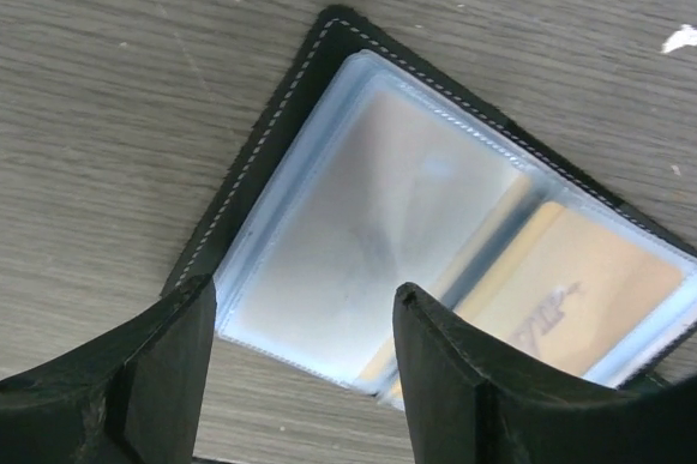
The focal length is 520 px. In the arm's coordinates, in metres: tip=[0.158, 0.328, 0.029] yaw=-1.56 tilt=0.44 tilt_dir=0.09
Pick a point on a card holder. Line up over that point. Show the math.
Card holder: pixel (391, 188)
Where the gripper would land: (304, 273)
Gap right in the image ≈ 0.024 m
Gap up in the image ≈ 0.029 m
Image right, in the arm's axes = (cos(yaw), sin(yaw)) = (cos(-1.56), sin(-1.56)) = (0.011, -1.000)
Image up, in the arm's axes = (-sin(yaw), cos(yaw)) = (1.000, 0.011)
Move = gap right · image right + gap up · image up = 0.024 · (0.011, -1.000) + 0.029 · (1.000, 0.011) = (0.029, -0.024) m
Target = tip + move = (0.158, 0.328) + (0.029, -0.024) = (0.187, 0.304) m
Length of the move = √(0.029² + (-0.024)²) = 0.038 m
Lined up before moving (within 0.02 m)? 0.038 ≥ 0.02, so no
